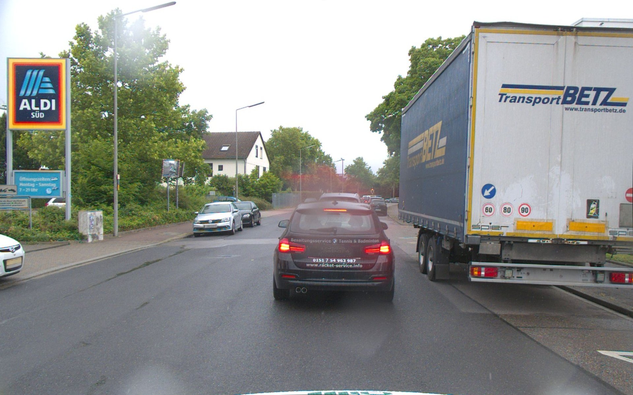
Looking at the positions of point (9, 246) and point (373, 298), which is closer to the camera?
point (373, 298)

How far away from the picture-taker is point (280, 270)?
6.98m

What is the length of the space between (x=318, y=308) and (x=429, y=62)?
3459mm

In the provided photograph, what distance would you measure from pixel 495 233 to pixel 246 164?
63480mm

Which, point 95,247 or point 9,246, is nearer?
point 9,246

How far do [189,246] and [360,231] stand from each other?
11.3m

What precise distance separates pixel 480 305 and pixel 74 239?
48.7 feet

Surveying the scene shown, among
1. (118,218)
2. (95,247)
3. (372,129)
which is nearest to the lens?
(95,247)

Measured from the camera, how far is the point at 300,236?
23.3 ft

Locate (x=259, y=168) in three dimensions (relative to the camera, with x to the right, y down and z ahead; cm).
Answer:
(-888, -352, 7592)

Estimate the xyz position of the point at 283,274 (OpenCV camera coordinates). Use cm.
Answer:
(-51, 102, 705)

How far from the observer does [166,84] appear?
30.4 metres

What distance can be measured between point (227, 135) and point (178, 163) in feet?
150

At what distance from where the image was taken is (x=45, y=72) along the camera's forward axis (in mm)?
19277

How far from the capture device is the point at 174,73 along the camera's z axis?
101 feet

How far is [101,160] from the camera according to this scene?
25.3m

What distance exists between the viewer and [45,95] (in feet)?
62.4

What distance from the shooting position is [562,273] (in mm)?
7406

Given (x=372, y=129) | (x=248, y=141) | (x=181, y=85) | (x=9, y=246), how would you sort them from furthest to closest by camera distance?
1. (x=248, y=141)
2. (x=372, y=129)
3. (x=181, y=85)
4. (x=9, y=246)

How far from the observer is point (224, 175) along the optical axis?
203 feet

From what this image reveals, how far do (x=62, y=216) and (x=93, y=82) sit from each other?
440 inches

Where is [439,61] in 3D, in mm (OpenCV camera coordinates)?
(1621, -1741, 7302)
